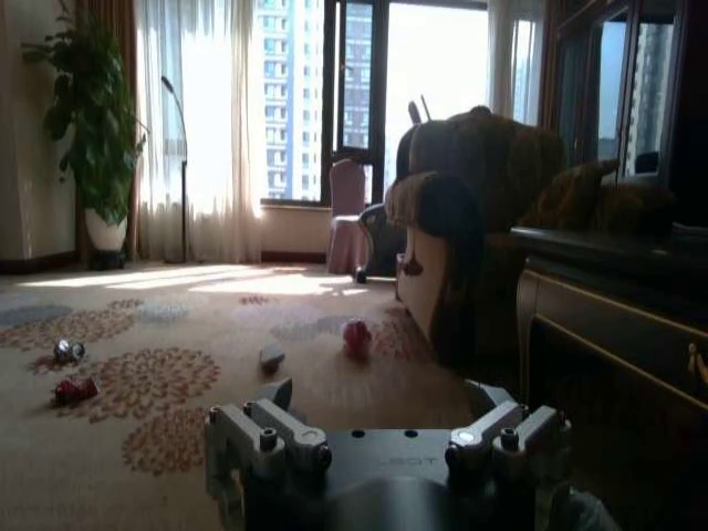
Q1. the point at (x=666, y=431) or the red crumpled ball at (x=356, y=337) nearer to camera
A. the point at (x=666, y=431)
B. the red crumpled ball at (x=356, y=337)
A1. A

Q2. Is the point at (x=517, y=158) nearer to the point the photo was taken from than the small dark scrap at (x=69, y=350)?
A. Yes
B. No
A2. B

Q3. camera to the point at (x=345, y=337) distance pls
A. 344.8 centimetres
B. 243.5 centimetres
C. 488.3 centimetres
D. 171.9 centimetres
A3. D

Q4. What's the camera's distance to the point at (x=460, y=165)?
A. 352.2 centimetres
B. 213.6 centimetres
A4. B

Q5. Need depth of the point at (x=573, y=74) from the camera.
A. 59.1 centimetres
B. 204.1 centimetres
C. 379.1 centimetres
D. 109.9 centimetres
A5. C

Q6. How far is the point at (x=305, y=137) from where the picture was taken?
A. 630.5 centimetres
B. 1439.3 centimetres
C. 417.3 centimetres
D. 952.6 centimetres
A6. C

